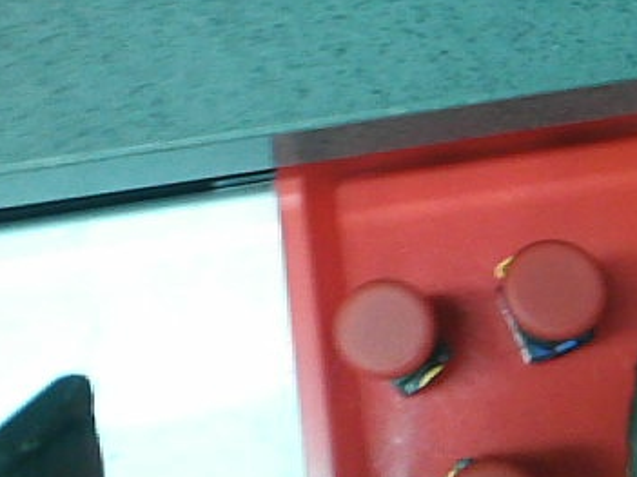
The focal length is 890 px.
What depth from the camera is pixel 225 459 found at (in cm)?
40.5

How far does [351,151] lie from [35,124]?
12.5 cm

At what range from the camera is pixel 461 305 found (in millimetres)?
399

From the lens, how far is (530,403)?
1.261 feet

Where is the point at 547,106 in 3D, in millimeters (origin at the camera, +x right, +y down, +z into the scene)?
(87, -50, 335)

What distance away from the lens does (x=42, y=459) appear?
0.097m

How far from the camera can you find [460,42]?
1.096ft

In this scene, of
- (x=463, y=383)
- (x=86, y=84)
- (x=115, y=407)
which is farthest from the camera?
(x=115, y=407)

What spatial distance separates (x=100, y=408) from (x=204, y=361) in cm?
5.2

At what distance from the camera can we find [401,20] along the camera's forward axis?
341 millimetres

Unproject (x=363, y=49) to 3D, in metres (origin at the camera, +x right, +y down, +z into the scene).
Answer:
(0.017, -0.073, 0.340)

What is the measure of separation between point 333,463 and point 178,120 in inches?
5.89

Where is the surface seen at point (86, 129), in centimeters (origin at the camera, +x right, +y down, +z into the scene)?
(-9.0, -4.3, 35.1)

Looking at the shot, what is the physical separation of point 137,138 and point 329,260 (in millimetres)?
105

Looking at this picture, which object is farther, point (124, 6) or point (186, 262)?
point (186, 262)

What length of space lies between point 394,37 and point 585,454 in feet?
0.624

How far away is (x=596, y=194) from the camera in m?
0.401

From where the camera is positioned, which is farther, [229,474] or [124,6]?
[229,474]

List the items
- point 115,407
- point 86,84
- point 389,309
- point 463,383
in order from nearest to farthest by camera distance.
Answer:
point 389,309
point 86,84
point 463,383
point 115,407

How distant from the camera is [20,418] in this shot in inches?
3.93

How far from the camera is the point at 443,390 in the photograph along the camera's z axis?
0.391 meters
